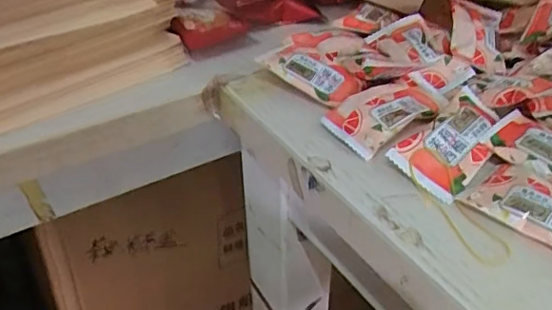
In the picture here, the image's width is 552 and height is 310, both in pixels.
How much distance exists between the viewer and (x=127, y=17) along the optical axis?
1.107 ft

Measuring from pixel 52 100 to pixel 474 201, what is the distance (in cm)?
24.3

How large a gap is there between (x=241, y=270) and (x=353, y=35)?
34.3 cm

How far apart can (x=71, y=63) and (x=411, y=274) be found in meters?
0.235

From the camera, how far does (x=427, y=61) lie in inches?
12.86

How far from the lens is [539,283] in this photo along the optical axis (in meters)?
0.219

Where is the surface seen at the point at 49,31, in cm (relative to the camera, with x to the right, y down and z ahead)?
(-13.0, -7.1, 30.6)

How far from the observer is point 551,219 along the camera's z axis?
9.21 inches

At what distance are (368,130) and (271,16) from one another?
16.3cm

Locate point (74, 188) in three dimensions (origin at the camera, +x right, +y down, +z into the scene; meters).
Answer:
(-0.128, 0.022, 0.340)

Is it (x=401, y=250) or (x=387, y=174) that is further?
(x=387, y=174)

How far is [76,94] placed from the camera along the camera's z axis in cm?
32.8

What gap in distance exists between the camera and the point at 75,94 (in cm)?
32.8

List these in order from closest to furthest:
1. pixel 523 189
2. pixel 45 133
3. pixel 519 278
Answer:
pixel 519 278
pixel 523 189
pixel 45 133

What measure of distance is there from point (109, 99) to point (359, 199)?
0.559ft

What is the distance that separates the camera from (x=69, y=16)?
1.018 ft

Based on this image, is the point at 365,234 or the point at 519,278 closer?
the point at 519,278

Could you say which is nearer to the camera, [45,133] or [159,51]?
[45,133]

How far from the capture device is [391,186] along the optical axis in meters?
0.265

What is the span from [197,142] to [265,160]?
0.194 ft

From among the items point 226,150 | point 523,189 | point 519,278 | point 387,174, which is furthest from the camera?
point 226,150

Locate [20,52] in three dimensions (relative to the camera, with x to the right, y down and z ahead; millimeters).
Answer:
(-144, -57, 300)

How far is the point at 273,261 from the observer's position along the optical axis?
0.397 m
